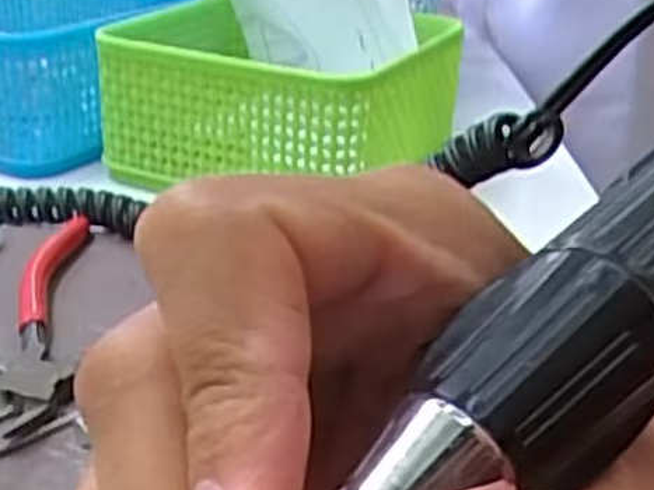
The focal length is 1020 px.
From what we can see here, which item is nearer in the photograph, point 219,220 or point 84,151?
point 219,220

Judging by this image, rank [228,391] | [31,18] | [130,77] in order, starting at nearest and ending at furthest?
[228,391]
[130,77]
[31,18]

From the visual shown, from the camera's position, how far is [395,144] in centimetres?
43.0

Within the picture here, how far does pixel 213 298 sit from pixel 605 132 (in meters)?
0.557

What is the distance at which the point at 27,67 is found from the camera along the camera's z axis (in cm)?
43.0

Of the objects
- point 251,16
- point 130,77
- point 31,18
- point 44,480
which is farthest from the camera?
point 31,18

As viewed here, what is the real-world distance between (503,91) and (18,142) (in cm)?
33.5

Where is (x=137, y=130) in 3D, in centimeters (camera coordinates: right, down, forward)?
(-8.1, -4.9, 43.1)

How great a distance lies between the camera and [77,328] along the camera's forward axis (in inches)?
12.68

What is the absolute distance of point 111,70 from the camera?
0.422 metres

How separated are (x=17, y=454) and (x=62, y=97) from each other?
22.2 centimetres

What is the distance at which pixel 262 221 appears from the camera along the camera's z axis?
123 mm

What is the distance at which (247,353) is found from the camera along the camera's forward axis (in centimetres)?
11.8

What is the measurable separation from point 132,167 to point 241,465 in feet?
1.112

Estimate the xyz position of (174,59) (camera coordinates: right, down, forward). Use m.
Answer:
(-0.061, -0.074, 0.405)

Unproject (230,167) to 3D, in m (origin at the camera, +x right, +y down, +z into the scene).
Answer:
(-0.040, -0.032, 0.423)

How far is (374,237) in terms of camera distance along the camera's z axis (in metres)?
0.136

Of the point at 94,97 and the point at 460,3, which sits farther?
the point at 460,3

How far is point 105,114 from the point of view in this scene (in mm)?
438

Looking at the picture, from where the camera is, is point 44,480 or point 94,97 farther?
point 94,97

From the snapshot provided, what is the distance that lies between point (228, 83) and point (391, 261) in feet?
0.895

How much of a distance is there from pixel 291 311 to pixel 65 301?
0.231 meters

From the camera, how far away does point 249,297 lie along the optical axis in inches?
4.73
